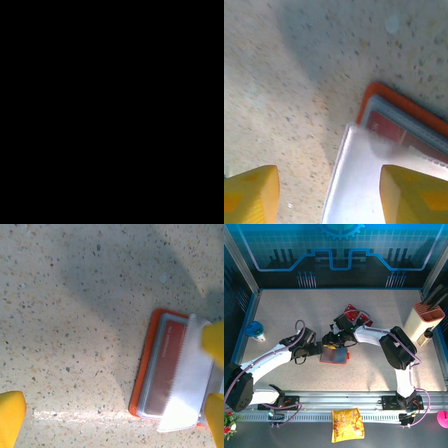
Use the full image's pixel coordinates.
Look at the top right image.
Is the card at pixel x=359, y=185 less than 9.9 cm away from the gripper tips or not? Yes or no?
Yes
